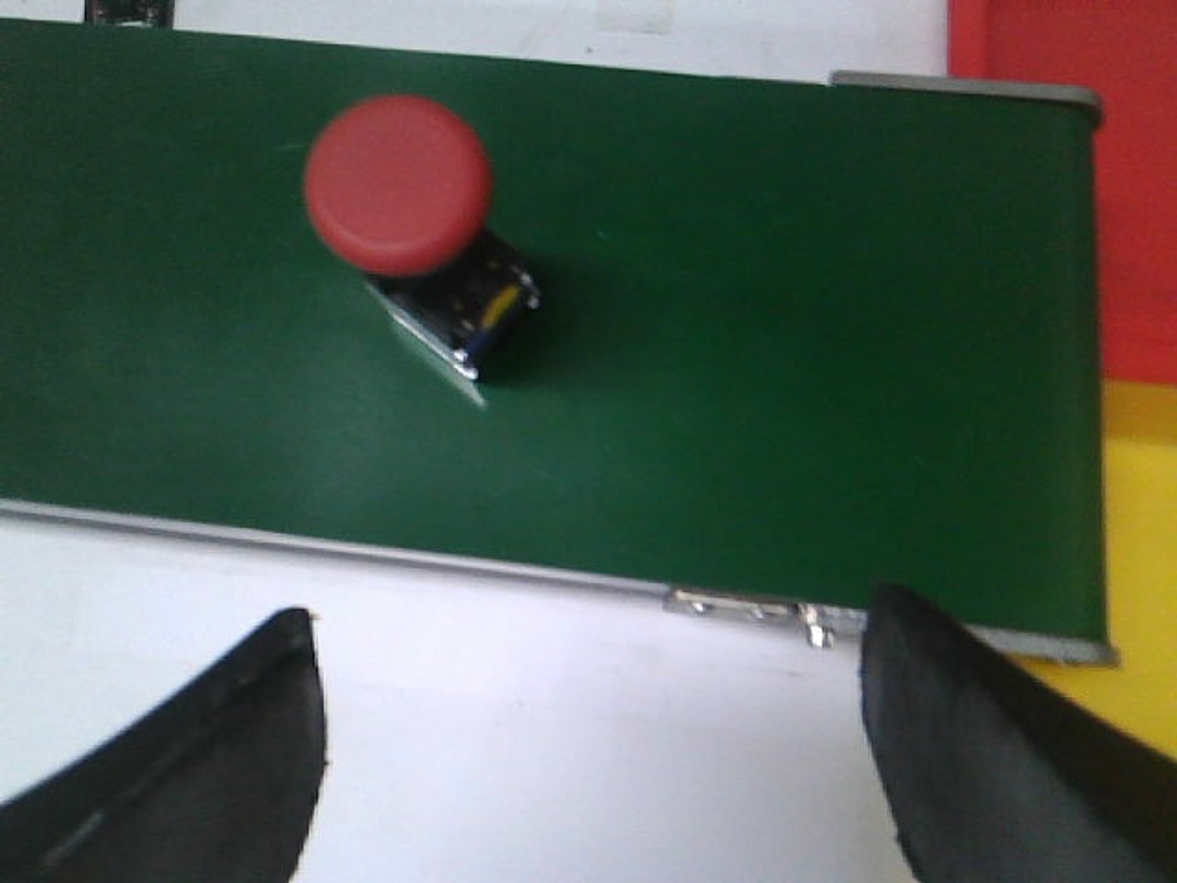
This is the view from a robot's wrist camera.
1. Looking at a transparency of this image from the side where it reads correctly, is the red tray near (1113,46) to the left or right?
right
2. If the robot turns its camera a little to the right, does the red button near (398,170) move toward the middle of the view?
no
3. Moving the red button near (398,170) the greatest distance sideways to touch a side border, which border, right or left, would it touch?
right
